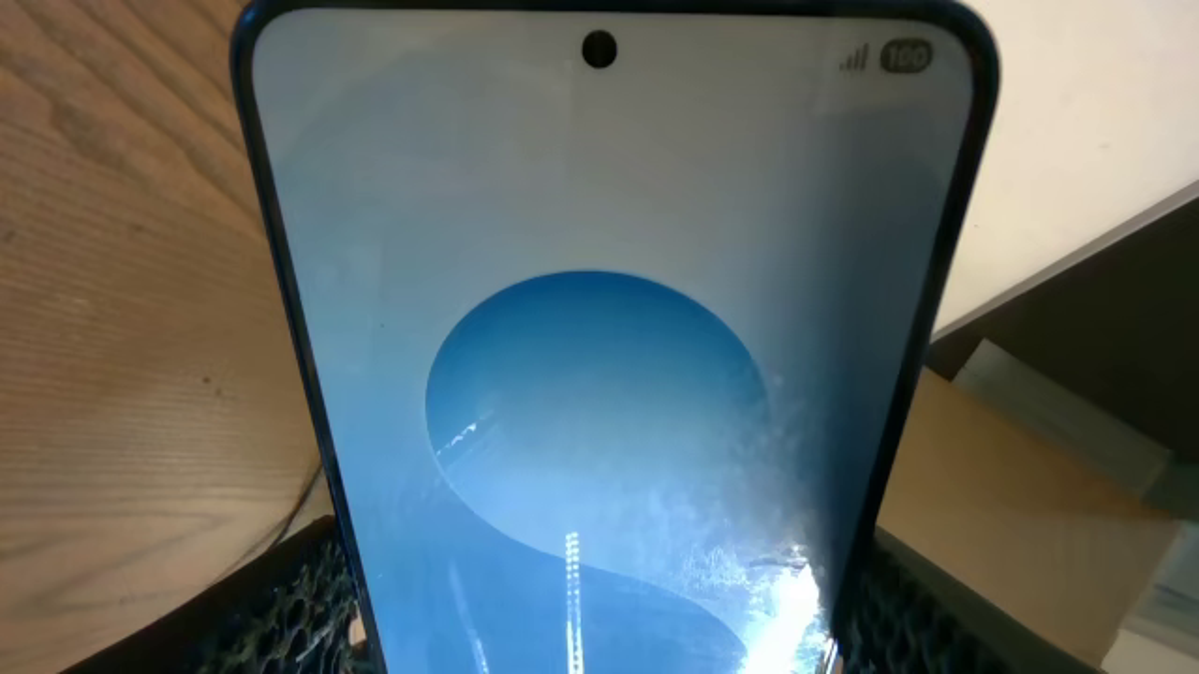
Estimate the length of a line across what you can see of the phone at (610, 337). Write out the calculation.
Real span ≈ 7.8 cm
Opposite edges: (293, 337), (926, 337)
Span in pixels = 926 - 293 = 633 px
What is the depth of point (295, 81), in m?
0.065
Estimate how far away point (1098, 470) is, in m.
0.836
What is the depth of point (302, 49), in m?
0.063
